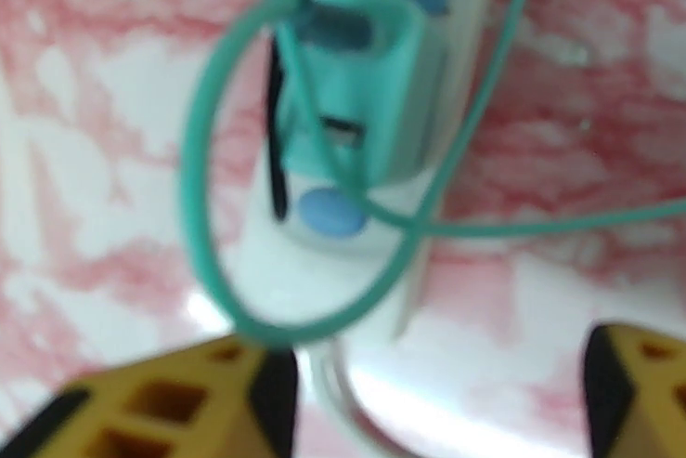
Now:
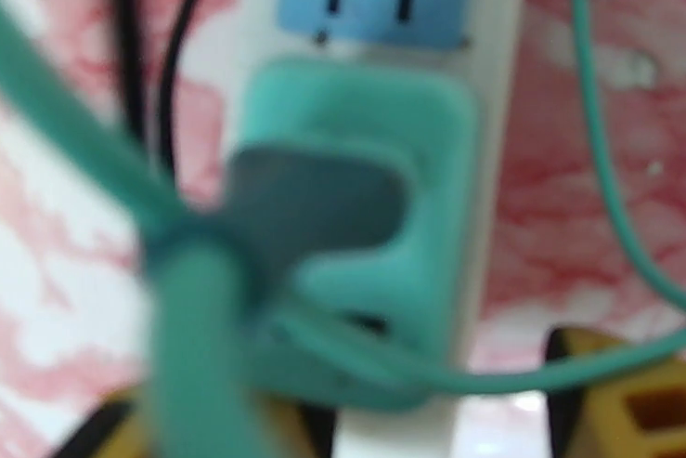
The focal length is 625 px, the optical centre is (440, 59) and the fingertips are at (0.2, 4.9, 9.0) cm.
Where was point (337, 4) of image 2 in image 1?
out of view
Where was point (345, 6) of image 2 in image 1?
out of view
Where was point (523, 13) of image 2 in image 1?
[490, 2]
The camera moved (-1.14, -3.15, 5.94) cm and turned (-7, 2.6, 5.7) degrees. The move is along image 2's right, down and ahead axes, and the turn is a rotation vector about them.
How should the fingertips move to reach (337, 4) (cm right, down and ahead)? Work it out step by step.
Match in image 1: out of view, so can't triangulate
Depth by eye ≈ 10.9 cm
Right of the camera = (x − centre x) × depth / focal length = (337 − 440) × 10.9 / 625 = -1.8 cm
Down from the camera = (y − centre y) × depth / focal length = (4 − 59) × 10.9 / 625 = -1.0 cm
From the fingertips = (right, down, depth) − fingertips = (-1.8, -1.0, 10.9) − (0.2, 4.9, 9.0) = (-2.0, -5.9, 1.9) cm
Is that point where the fingertips would close? no
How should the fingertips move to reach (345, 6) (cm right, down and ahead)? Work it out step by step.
Match in image 1: out of view, so can't triangulate
Depth by eye ≈ 10.9 cm
Right of the camera = (x − centre x) × depth / focal length = (345 − 440) × 10.9 / 625 = -1.7 cm
Down from the camera = (y − centre y) × depth / focal length = (6 − 59) × 10.9 / 625 = -0.9 cm
From the fingertips = (right, down, depth) − fingertips = (-1.7, -0.9, 10.9) − (0.2, 4.9, 9.0) = (-1.9, -5.8, 1.9) cm
Is that point where the fingertips would close? no
